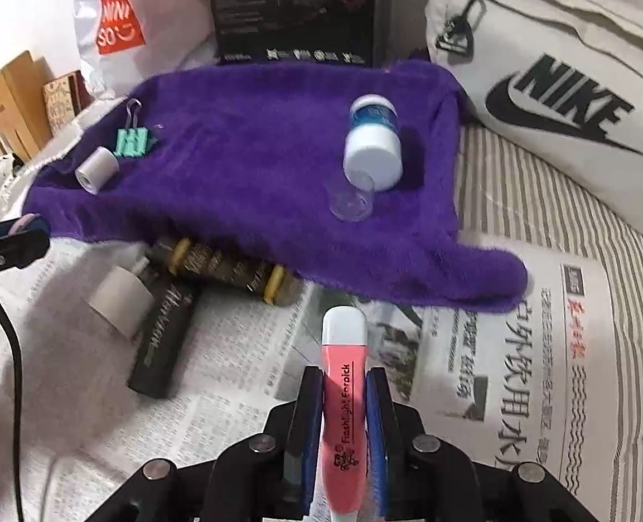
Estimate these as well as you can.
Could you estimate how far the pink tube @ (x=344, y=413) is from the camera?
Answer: Roughly 4 in.
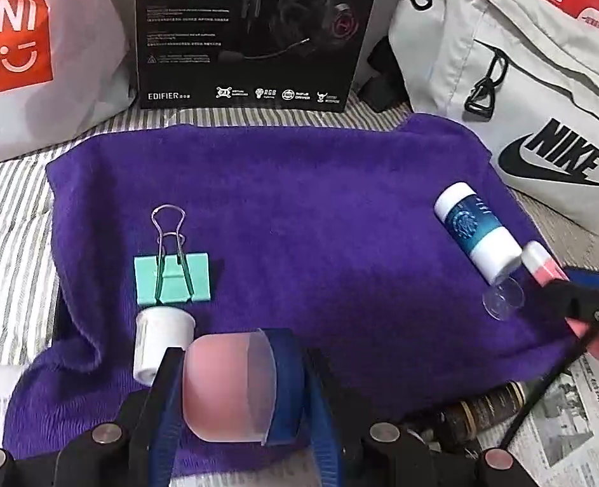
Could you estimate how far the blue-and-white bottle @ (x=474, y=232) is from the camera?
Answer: Roughly 10 in.
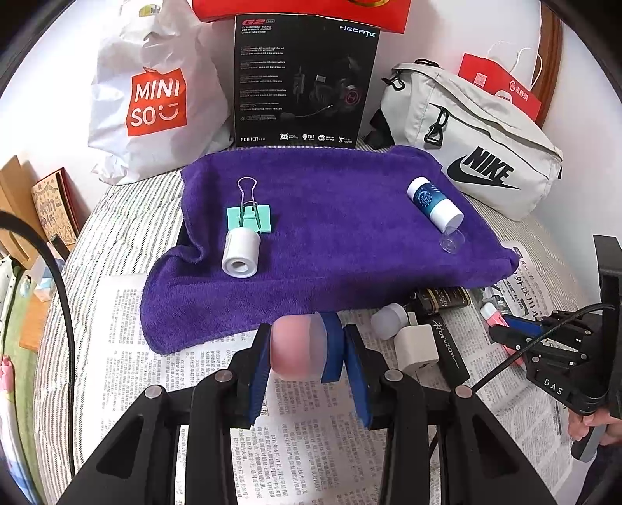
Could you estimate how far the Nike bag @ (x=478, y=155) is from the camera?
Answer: Roughly 11 in.
